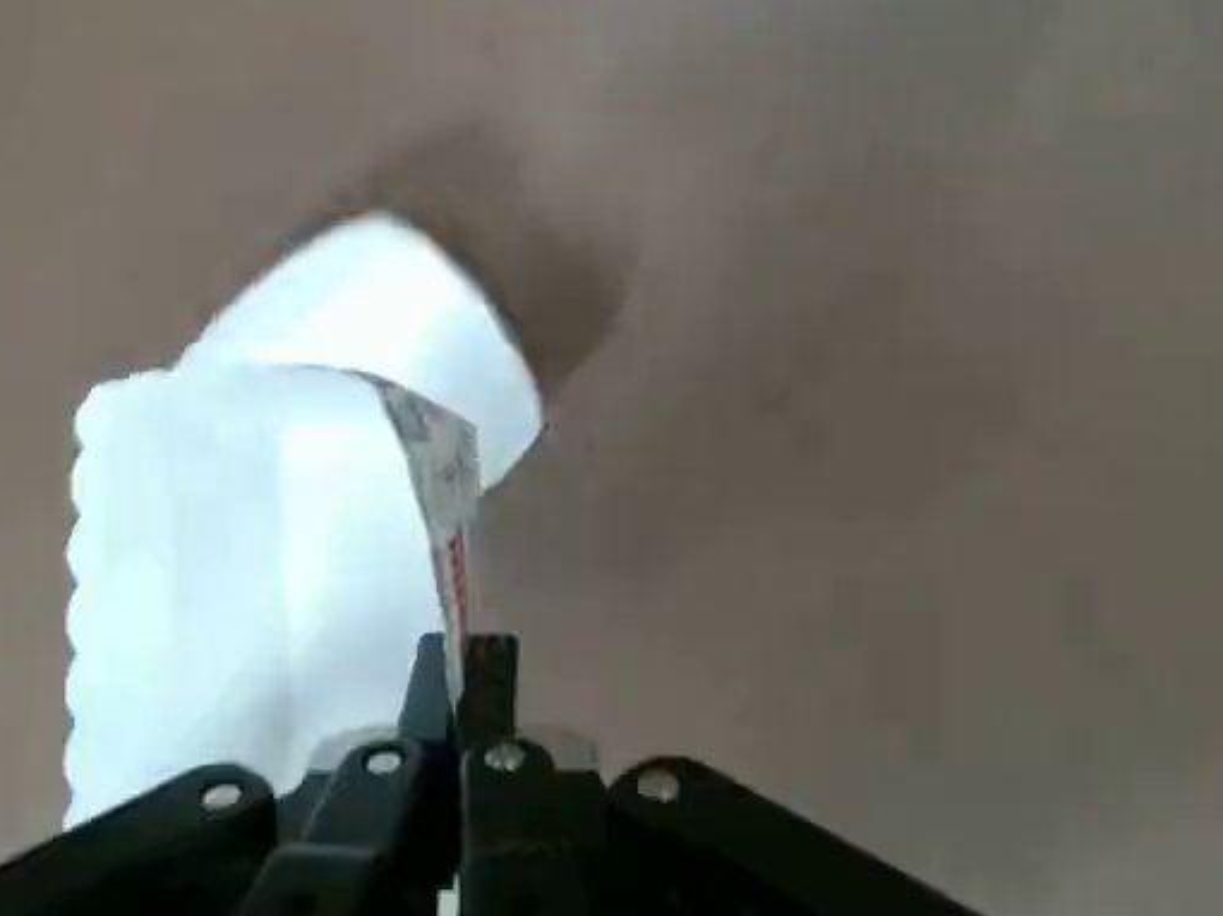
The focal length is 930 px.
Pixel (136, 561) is 18 cm above the table.
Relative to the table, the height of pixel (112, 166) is 0 cm.
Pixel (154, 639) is 19 cm above the table.
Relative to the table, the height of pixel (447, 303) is 4 cm.
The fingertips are 21 cm off the table.
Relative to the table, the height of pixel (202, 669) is 19 cm.
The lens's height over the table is 33 cm.
